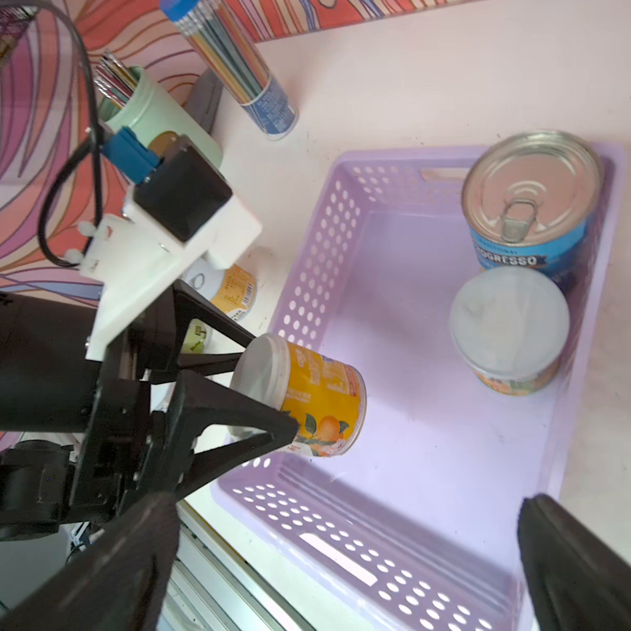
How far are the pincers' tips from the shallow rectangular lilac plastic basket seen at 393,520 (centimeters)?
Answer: 25.5 cm
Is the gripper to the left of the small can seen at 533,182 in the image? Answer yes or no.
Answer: yes
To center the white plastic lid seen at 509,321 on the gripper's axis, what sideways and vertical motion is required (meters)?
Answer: right: 0.106 m, then down: 0.025 m
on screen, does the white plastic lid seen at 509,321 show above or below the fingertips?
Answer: above
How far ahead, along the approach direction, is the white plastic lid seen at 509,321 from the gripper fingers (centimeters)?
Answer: 15.6 cm
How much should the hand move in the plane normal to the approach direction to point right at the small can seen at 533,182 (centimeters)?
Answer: right: 12.3 cm, then up: 5.5 cm
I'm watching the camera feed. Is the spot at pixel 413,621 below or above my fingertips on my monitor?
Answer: below
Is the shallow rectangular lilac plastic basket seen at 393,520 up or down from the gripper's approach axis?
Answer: down
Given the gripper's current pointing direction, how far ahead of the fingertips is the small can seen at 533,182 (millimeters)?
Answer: 195 mm
